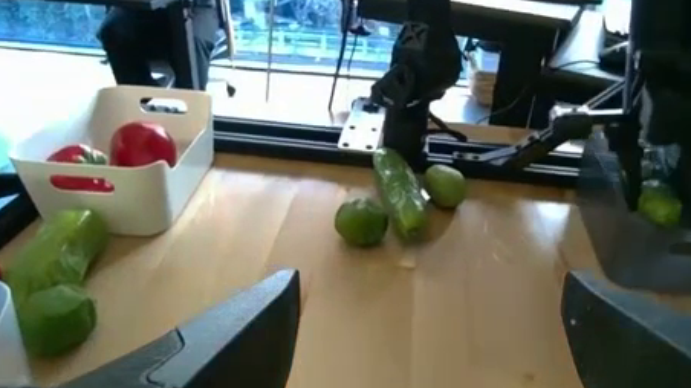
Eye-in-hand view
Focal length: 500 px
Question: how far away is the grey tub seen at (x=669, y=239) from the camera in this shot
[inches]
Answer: Approximately 16.4 inches.

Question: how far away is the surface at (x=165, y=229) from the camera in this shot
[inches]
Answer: Approximately 20.2 inches.

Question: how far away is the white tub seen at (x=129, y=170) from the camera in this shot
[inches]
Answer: Approximately 18.2 inches.

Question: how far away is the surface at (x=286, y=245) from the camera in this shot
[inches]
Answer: Approximately 19.7 inches.

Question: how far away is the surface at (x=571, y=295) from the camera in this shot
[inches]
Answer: Approximately 3.8 inches.

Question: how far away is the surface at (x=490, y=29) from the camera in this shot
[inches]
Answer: Approximately 34.0 inches.

